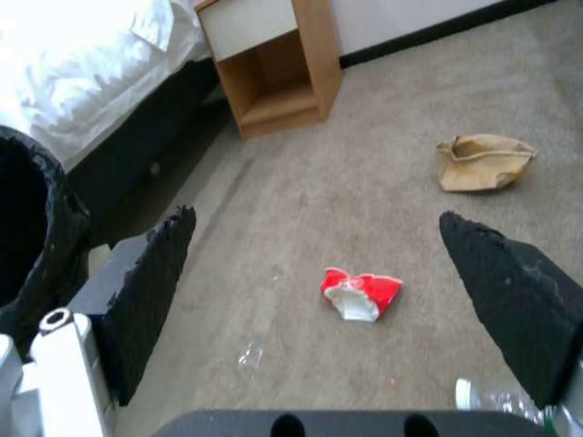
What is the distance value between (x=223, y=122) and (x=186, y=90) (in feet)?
1.445

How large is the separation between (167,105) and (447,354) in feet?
3.495

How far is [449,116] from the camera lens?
0.873m

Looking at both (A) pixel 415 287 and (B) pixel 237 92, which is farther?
(B) pixel 237 92

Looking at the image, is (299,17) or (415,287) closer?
(415,287)

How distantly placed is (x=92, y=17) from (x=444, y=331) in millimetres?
1082

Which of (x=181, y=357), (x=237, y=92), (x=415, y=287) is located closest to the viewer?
(x=415, y=287)

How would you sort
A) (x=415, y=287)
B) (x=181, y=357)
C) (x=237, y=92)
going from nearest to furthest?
(x=415, y=287), (x=181, y=357), (x=237, y=92)

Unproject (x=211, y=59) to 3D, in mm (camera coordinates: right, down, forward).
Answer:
(-357, -539, 1308)

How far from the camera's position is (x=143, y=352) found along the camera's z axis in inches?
3.27

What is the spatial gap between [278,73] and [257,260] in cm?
90.5

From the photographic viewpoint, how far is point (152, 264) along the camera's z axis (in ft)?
0.290

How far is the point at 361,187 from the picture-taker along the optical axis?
0.827 metres

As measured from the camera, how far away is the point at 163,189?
1.364 m

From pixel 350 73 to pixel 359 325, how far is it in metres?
1.038

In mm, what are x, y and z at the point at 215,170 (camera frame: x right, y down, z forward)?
(-329, -161, 1267)

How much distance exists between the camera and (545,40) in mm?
917

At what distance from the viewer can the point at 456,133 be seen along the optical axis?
0.812 metres

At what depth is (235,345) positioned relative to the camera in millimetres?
656

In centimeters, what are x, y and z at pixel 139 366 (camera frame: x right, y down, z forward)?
(-4.2, 3.1, 8.1)

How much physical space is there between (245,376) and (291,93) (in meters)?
0.950

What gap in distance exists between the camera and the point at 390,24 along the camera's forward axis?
1264mm

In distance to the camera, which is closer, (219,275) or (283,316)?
(283,316)
